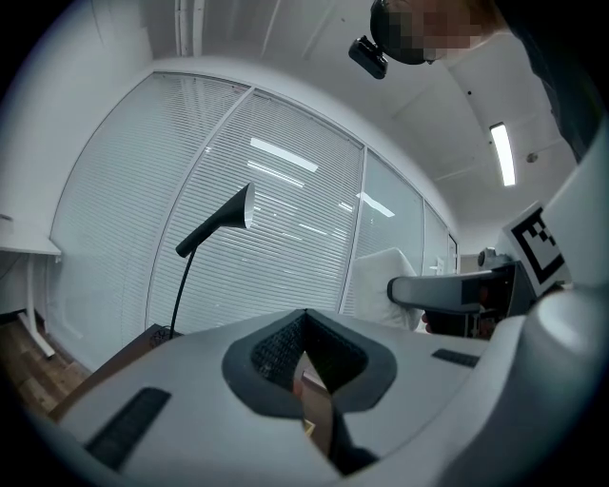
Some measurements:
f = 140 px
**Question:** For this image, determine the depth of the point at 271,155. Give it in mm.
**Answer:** The point at 271,155 sits about 787 millimetres away.

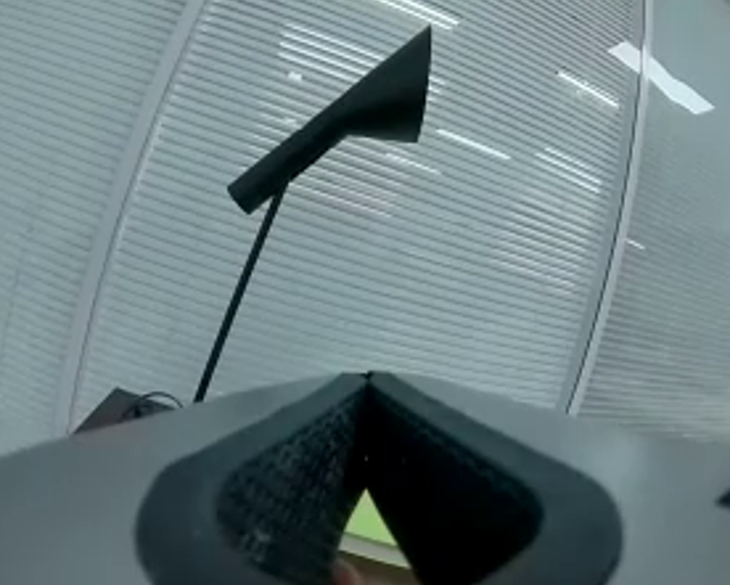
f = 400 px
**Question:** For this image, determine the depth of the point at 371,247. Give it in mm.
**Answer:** The point at 371,247 sits about 780 millimetres away.

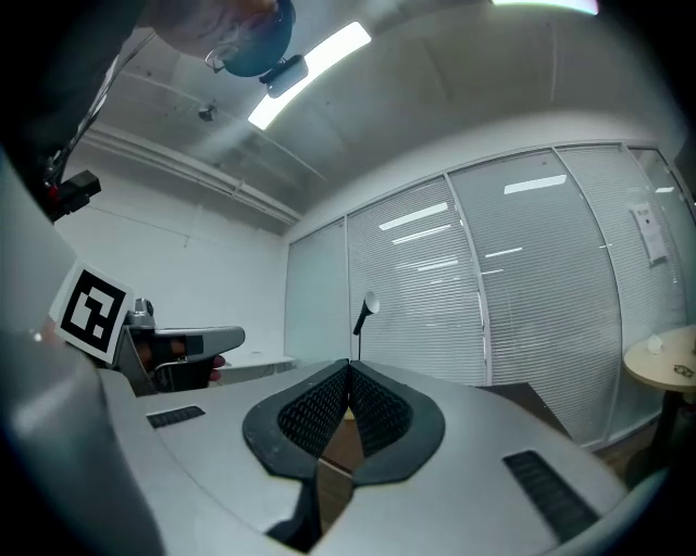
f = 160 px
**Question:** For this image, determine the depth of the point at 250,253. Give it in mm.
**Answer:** The point at 250,253 sits about 2004 millimetres away.

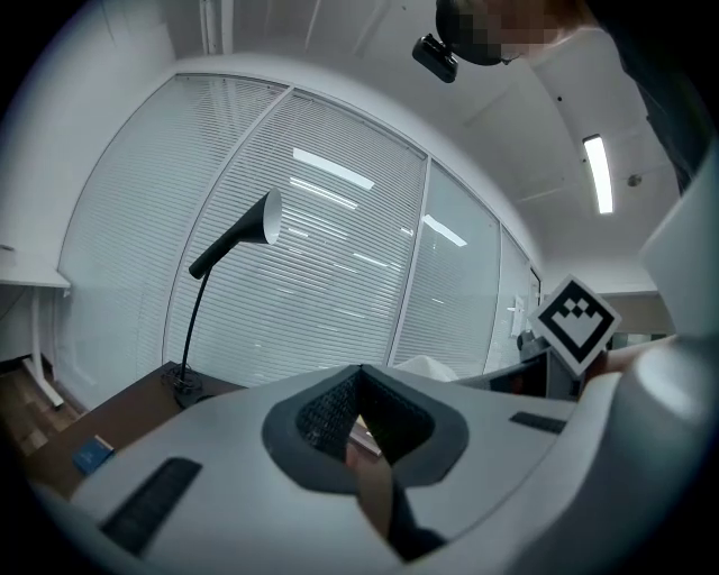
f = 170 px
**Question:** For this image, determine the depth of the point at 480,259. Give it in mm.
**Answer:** The point at 480,259 sits about 1226 millimetres away.

